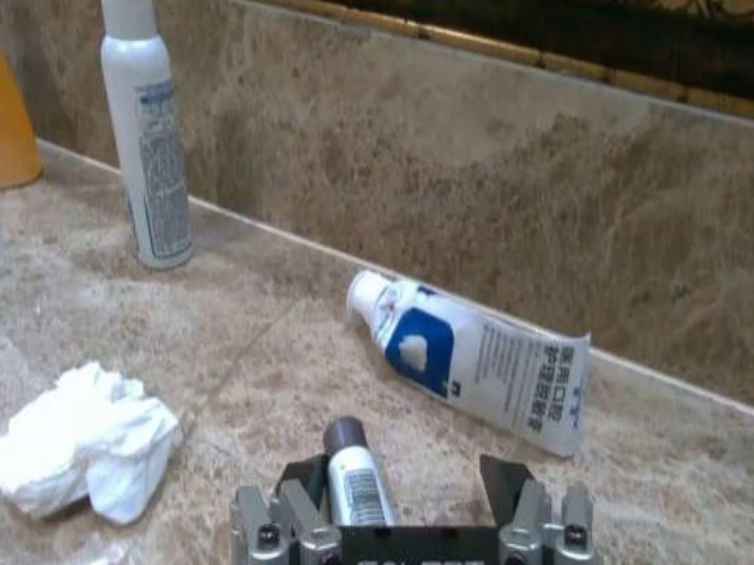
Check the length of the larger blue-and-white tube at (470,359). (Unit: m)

0.118m

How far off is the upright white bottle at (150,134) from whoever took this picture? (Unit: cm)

28.1cm

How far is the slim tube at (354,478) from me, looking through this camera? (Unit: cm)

19.1cm

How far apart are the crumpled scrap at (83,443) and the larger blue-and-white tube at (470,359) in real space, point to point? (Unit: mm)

181mm

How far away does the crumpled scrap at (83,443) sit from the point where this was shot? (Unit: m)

0.196m

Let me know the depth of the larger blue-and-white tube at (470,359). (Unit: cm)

23.9cm

